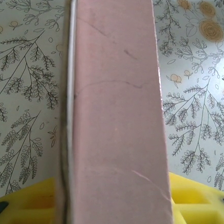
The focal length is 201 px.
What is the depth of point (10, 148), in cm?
16.8
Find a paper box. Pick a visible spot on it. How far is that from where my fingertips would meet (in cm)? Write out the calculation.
Where the fingertips would meet: at (114, 178), depth ≈ 9.4 cm
Paper box: at (115, 110), depth ≈ 5.7 cm
Ahead = object depth − fingertip depth = 5.7 − 9.4 = -3.7 cm
Right of the fingertips ≈ -0.1 cm
Down from the fingertips ≈ -3.3 cm
Straight-line distance = √(ahead² + right² + down²) = √((-3.7)² + (-0.1)² + (-3.3)²) = 5.0 cm
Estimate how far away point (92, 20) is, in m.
0.07
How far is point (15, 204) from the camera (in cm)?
6.3
